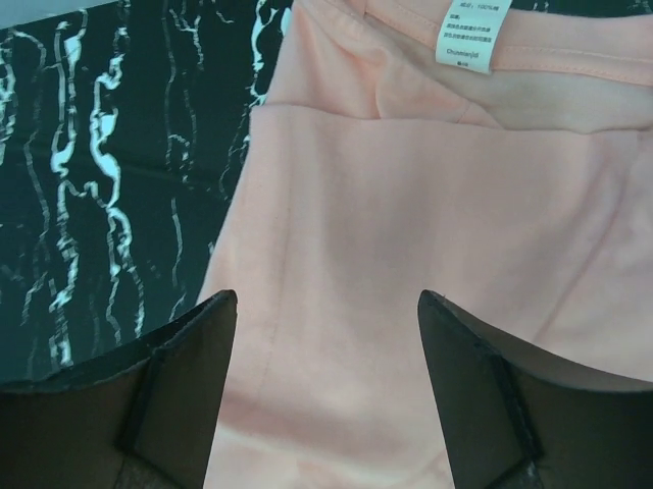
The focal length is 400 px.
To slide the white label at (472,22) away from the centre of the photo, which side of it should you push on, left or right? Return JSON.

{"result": "left"}

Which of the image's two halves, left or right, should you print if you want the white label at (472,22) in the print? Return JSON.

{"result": "right"}

